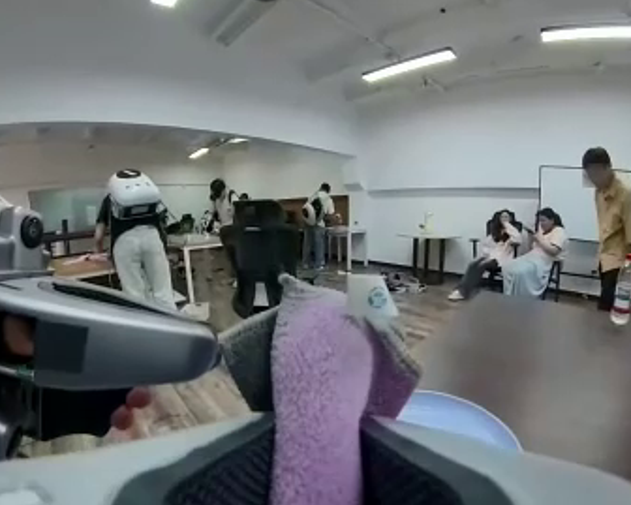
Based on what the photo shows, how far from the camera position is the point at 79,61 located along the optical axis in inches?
84.40

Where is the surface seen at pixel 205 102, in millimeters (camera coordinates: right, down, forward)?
(-1387, -1935, 3296)

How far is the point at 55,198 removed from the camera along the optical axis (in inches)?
149.43

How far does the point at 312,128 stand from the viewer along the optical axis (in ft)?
15.26

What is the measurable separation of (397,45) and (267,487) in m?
4.82

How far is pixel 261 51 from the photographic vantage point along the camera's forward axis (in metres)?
3.74

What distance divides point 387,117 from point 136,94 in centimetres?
422.2

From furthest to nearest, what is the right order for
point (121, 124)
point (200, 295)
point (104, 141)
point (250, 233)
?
point (104, 141), point (200, 295), point (121, 124), point (250, 233)

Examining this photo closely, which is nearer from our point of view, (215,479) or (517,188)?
(215,479)

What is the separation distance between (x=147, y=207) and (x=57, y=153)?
381.2 centimetres

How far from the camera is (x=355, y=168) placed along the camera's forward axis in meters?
5.58

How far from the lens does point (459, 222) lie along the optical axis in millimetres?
4465

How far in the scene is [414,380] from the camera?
0.11m

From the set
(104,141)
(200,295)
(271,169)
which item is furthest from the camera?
(271,169)

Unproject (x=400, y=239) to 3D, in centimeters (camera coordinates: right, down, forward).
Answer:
(159.8, -25.7, 520.3)

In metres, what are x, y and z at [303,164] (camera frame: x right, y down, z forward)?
(-0.254, -1.867, 5.885)

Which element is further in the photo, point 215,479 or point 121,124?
point 121,124

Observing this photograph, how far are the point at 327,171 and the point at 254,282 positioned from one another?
4.59 meters

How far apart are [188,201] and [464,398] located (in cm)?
578.5

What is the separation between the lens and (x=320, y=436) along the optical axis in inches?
3.31

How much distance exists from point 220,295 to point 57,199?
3489mm

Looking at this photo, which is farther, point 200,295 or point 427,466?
point 200,295

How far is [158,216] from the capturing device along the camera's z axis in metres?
2.06
